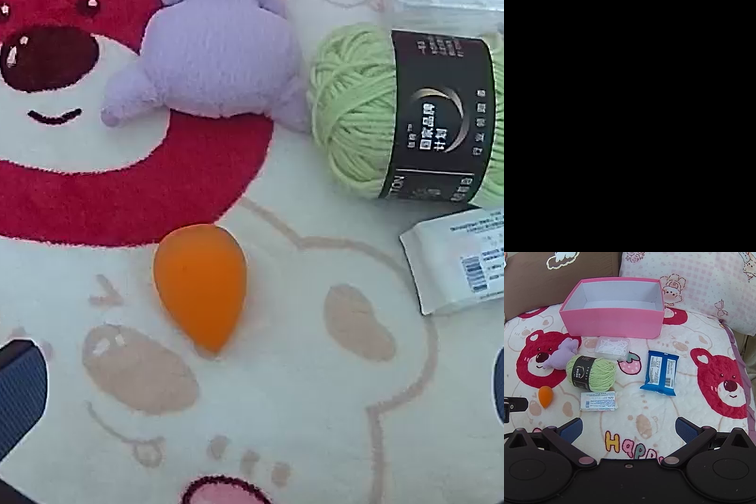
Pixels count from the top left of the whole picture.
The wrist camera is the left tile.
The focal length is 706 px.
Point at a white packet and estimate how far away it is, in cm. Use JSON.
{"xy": [502, 254], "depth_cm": 30.2}
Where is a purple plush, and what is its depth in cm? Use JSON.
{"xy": [210, 47], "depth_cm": 32.0}
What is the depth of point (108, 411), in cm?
28.1
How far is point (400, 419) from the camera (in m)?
0.29
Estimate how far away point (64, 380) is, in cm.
28.6
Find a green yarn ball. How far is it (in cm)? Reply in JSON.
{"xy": [436, 113], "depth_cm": 27.6}
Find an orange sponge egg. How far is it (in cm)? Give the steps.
Location: (203, 296)
Endpoints: (200, 224), (200, 352)
Apparent size = 352 - 224 = 128 px
Real size: about 5.4 cm
Depth = focal length * real size / apparent size = 706 * 5.4 / 128 = 29.8 cm
